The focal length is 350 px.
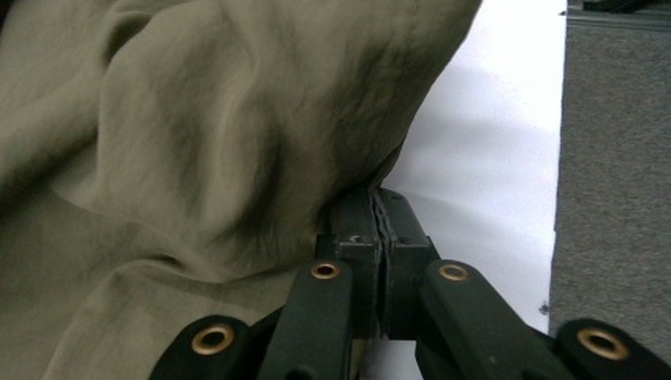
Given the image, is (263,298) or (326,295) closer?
(326,295)

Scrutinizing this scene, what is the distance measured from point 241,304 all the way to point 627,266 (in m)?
0.897

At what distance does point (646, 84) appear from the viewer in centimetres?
85.3

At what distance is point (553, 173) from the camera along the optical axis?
11.7cm

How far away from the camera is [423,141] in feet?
0.421

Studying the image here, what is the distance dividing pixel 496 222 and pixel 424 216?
0.075 ft

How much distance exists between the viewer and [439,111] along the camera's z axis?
133 millimetres

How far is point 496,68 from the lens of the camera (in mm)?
137

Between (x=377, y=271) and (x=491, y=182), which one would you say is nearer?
(x=377, y=271)

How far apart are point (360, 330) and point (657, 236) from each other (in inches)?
37.00

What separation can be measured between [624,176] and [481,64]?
0.884m

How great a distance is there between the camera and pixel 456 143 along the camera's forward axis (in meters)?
0.126

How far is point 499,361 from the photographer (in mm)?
47

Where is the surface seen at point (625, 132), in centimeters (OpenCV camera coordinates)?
(69.9, -13.9, 82.0)

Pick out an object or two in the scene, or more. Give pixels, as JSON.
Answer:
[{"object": "cloth", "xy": [197, 143]}]

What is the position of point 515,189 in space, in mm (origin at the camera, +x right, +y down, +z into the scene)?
(61, 0, 117)

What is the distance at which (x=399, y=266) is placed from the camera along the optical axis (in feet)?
0.246

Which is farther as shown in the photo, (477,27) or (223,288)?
(477,27)
